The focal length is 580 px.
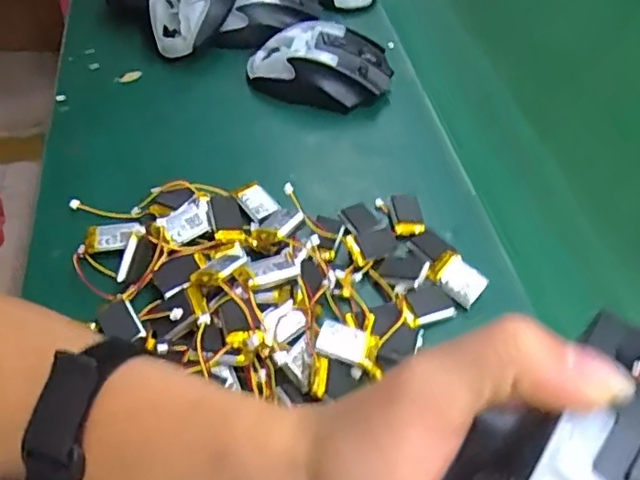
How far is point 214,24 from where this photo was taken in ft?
1.606

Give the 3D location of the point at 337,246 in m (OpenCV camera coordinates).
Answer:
(0.011, 0.004, 0.370)

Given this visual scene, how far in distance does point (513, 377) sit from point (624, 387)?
0.031m

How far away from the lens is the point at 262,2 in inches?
20.05

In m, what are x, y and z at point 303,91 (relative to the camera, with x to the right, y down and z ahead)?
(-0.014, -0.119, 0.465)

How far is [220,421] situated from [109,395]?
51 mm

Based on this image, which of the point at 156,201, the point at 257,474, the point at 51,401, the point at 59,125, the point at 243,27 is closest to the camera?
the point at 257,474

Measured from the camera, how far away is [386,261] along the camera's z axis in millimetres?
363

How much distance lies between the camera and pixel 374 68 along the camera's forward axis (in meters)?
0.468

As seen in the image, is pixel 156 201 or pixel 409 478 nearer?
pixel 409 478

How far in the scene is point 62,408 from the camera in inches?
8.45

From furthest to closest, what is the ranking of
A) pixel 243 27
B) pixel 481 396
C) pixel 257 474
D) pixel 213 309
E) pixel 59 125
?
pixel 243 27 → pixel 59 125 → pixel 213 309 → pixel 257 474 → pixel 481 396

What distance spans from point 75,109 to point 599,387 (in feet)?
1.408

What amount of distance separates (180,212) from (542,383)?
264mm

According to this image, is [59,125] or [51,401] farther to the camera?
[59,125]

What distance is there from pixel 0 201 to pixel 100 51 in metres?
1.173

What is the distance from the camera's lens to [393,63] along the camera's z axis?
48.5 cm

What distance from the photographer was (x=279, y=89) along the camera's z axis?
463mm

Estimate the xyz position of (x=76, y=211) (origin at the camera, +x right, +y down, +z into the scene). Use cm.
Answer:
(-16.1, -1.9, 38.7)

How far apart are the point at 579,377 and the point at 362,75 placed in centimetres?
35.5

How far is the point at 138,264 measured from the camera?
339 millimetres

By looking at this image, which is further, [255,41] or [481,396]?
[255,41]

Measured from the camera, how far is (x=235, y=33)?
505 mm
